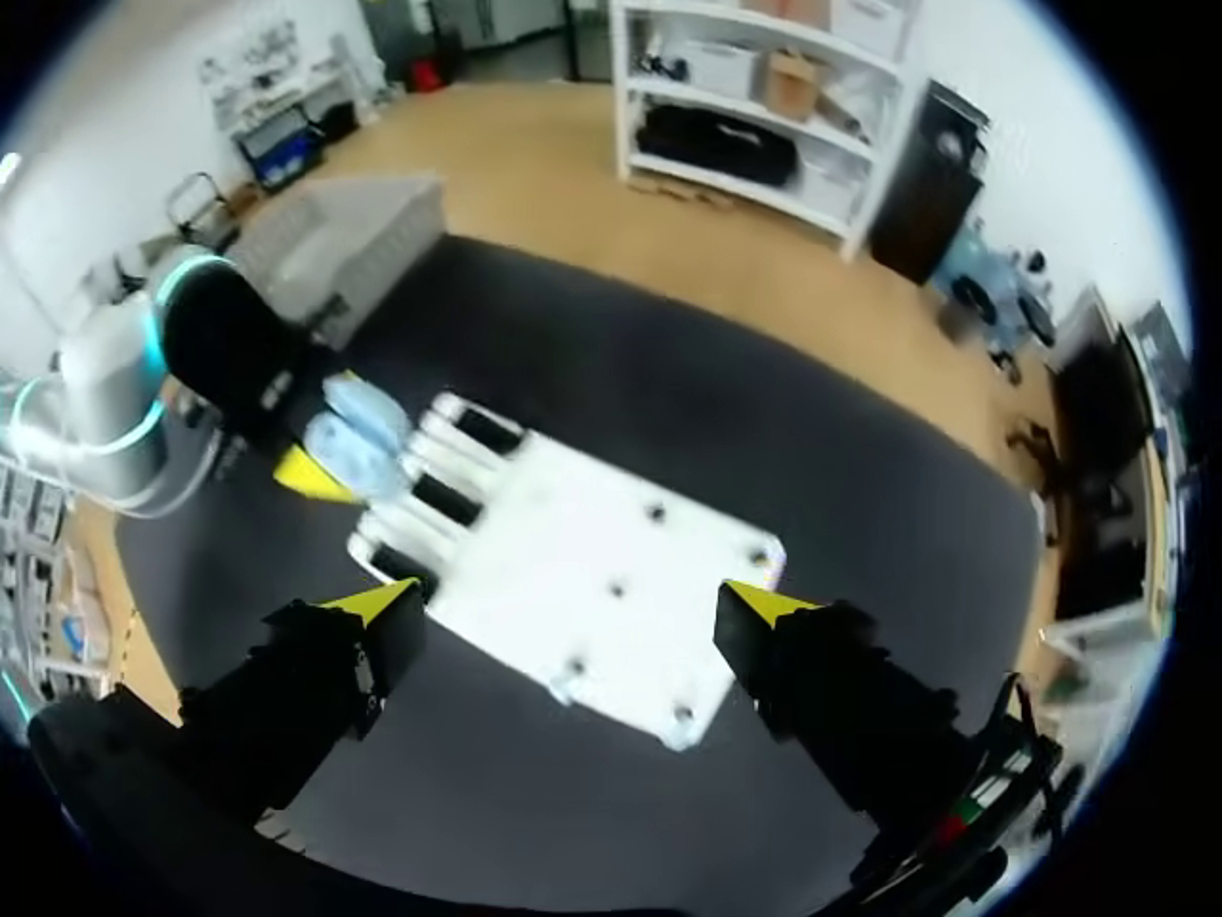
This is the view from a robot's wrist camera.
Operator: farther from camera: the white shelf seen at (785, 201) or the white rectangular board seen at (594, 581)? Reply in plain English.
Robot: The farther one is the white shelf.
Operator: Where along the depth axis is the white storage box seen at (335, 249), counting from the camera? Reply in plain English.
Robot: The camera is 469 mm from the white storage box seen at (335, 249).
